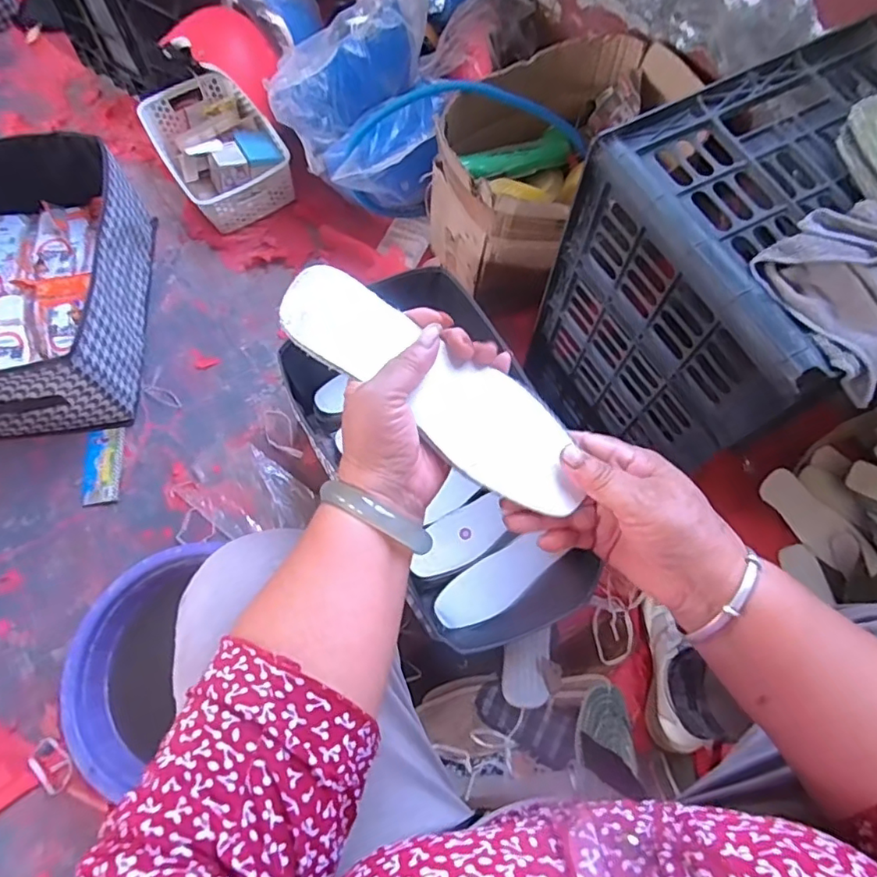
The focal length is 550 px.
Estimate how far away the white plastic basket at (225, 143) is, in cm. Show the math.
Edge pixels: (175, 84), (264, 218)
True size ≈ 30.4 cm
Apparent size = √((264 − 175)² + (218 − 84)²) = 161 px
Distance from the camera = focal length × true size / apparent size = 550 × 30.4 / 161 = 103.9 cm
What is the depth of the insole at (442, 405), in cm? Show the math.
Edge pixels: (295, 277), (584, 498)
True size ≈ 22.6 cm
Apparent size = √((584 − 295)² + (498 − 277)²) = 364 px
Distance from the camera = focal length × true size / apparent size = 550 × 22.6 / 364 = 34.1 cm
